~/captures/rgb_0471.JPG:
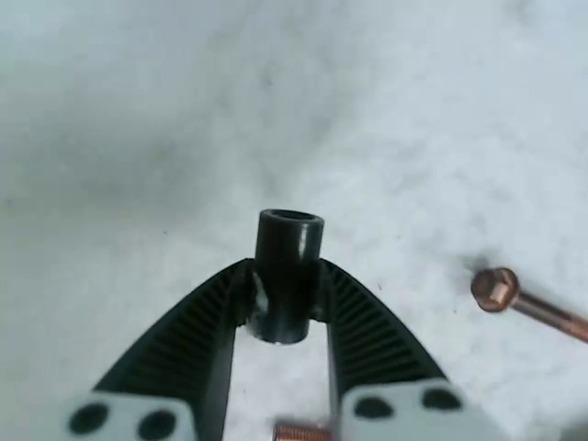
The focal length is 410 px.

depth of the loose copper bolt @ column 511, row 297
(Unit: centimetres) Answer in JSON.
{"result_cm": 15.8}
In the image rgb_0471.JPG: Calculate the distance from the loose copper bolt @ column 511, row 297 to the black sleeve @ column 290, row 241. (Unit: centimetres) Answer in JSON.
{"result_cm": 9.4}
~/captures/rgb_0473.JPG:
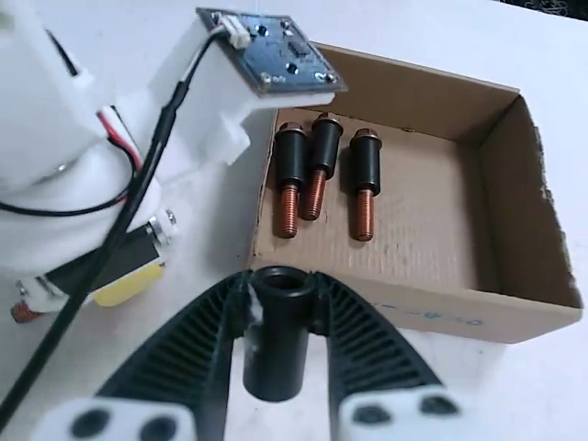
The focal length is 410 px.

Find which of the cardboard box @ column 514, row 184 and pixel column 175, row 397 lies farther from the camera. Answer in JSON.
{"result": "cardboard box @ column 514, row 184"}
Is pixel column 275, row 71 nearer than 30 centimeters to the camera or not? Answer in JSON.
{"result": true}
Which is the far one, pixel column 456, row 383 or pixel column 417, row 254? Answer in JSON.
{"result": "pixel column 417, row 254"}
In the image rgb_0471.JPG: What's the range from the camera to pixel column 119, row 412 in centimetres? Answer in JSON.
{"result_cm": 7.3}
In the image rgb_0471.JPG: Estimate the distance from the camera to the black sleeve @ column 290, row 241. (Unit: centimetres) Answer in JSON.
{"result_cm": 11.8}
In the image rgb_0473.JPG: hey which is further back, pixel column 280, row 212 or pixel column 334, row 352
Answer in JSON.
{"result": "pixel column 280, row 212"}
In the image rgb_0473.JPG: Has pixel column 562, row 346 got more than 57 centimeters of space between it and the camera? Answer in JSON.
{"result": false}
